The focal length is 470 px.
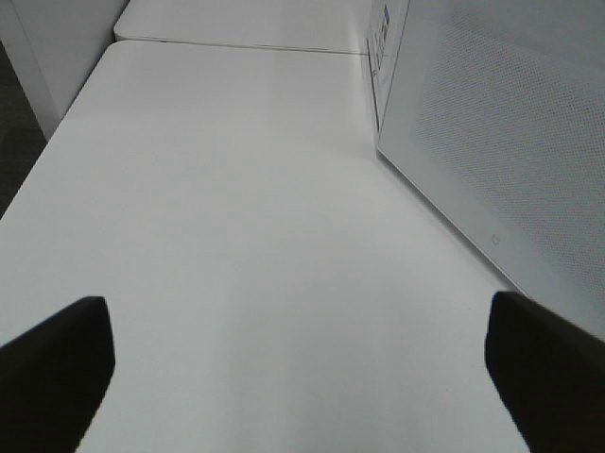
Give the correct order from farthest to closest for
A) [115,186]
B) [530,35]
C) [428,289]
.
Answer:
[115,186] → [428,289] → [530,35]

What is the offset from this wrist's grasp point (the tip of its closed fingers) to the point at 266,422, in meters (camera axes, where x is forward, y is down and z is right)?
(0.224, 0.128, -0.025)

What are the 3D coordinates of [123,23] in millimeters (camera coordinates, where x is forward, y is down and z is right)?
(776, -302, -293)

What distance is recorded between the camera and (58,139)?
22.32 inches

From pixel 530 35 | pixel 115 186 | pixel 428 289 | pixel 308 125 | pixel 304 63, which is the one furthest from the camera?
pixel 304 63

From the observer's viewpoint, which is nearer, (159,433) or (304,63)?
(159,433)

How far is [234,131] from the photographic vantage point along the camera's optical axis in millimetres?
584

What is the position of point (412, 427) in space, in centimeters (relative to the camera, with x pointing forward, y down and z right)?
(34.6, 16.3, 8.2)

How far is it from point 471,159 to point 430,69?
0.306 feet

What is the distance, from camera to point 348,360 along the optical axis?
37.9 cm

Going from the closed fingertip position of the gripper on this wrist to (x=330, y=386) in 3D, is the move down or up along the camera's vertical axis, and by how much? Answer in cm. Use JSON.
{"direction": "down", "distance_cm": 10.9}

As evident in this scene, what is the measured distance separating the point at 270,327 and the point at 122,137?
318 millimetres

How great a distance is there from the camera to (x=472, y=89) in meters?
0.40

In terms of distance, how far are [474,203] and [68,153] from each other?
1.480 feet

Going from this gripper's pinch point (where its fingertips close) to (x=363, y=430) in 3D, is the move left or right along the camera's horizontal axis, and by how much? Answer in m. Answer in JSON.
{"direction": "right", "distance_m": 0.046}

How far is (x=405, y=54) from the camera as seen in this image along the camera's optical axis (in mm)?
463

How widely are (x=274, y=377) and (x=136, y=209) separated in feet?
0.77

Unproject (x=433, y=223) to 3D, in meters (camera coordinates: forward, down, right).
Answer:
(0.485, 0.018, 0.138)

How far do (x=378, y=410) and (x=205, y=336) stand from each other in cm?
15.0

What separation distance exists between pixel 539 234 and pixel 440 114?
0.459 ft

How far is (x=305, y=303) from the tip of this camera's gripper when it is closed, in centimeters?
30.0

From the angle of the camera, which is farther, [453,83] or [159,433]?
[453,83]

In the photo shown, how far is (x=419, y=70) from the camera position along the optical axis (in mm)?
453

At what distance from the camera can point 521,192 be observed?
385mm

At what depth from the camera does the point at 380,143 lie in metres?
0.55

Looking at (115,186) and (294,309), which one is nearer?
(294,309)

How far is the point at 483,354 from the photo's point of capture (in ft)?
1.27
